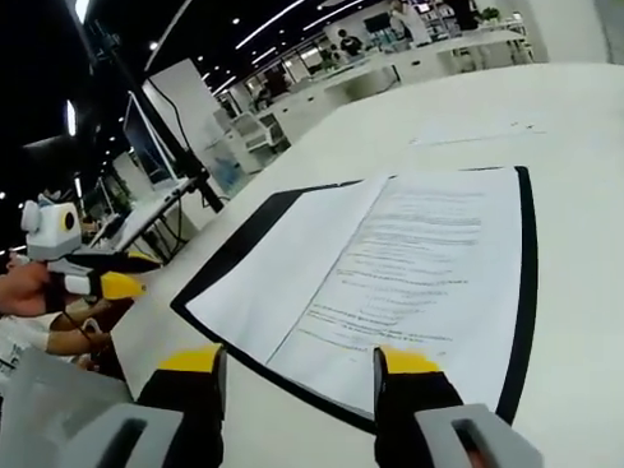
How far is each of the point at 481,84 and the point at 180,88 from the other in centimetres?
468.3

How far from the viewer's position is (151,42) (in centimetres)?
271.0

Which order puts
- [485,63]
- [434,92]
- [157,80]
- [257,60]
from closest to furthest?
[434,92], [485,63], [157,80], [257,60]

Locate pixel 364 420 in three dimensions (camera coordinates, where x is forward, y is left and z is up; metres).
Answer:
(0.152, -0.038, -0.128)

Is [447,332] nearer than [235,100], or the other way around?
[447,332]

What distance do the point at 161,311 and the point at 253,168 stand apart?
3.41 m

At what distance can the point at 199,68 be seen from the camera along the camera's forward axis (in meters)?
4.39

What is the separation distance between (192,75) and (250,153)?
2242mm

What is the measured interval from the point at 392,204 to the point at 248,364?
244mm

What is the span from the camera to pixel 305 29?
465.7 cm

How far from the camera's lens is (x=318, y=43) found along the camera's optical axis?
15.530 feet

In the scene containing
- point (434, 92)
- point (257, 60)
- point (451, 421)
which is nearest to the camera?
point (451, 421)

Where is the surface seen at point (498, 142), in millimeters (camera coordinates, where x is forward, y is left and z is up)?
(325, -289, 139)

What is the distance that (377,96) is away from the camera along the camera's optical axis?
37.56 inches

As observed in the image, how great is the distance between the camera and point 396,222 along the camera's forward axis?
29.1cm

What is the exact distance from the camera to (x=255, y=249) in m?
0.42

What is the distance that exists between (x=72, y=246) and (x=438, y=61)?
7.921 ft

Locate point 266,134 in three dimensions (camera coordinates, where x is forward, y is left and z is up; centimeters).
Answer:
(308.0, 54.4, 120.8)

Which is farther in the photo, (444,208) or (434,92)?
(434,92)

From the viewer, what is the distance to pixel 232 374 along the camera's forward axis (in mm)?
237

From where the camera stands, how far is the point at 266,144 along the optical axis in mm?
3216

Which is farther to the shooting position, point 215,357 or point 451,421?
point 215,357

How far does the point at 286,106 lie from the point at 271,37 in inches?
135.97
